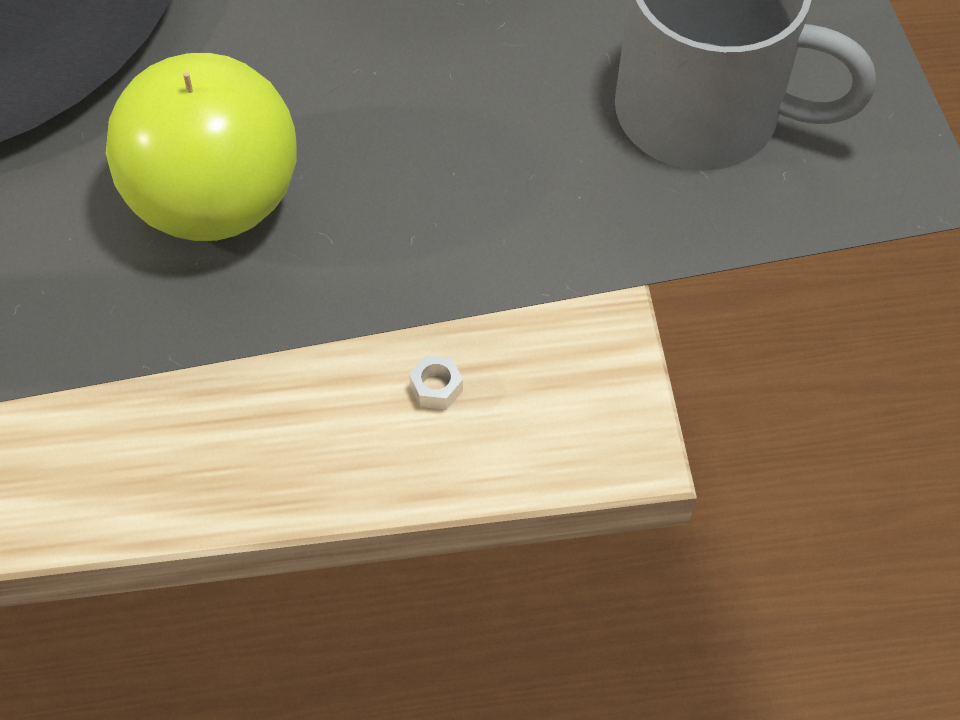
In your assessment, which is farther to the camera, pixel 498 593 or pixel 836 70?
pixel 498 593

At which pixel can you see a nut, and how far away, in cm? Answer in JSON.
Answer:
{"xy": [431, 370], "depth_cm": 65.1}

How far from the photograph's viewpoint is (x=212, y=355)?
0.66 meters

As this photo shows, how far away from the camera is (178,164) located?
2.068 feet

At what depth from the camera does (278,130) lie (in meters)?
0.65

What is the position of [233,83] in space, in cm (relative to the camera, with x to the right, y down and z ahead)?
(-10.1, -11.3, 64.2)

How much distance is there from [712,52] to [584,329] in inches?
4.99

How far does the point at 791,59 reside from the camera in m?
0.67

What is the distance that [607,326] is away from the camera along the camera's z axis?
0.67 metres

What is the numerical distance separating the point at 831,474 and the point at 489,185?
1018 millimetres

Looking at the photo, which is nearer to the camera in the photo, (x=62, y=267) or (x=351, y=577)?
(x=62, y=267)

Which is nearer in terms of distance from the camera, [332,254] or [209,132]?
[209,132]

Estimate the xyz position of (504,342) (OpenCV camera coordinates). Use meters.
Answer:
(0.010, -0.007, 0.664)

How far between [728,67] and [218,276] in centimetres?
23.5

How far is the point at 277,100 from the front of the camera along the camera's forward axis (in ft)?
2.16

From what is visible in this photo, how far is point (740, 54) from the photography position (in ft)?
2.12

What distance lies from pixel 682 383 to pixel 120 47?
1053 mm

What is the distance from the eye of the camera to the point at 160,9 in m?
0.73
